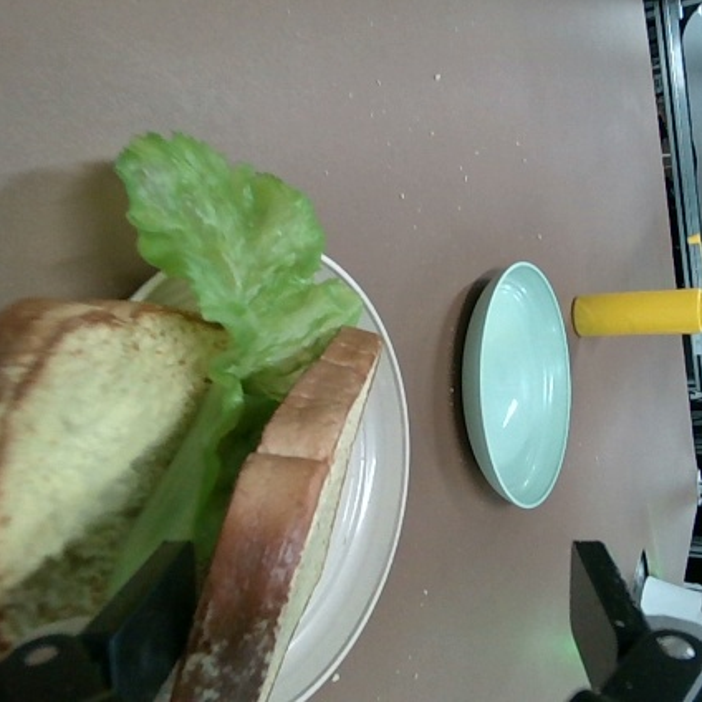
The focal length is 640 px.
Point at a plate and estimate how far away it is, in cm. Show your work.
Position in the image: (514, 370)
Endpoints: (516, 264), (516, 504)
Size in pixels = 504 - 264 = 240 px
Real size: about 19.1 cm
Depth = focal length * real size / size in pixels = 640 * 19.1 / 240 = 50.9 cm
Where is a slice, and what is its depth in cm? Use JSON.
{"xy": [68, 404], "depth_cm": 16.3}
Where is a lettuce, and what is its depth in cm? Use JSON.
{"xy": [227, 229], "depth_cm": 22.2}
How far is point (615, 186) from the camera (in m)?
0.954
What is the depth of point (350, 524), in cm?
32.8
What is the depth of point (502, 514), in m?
0.523
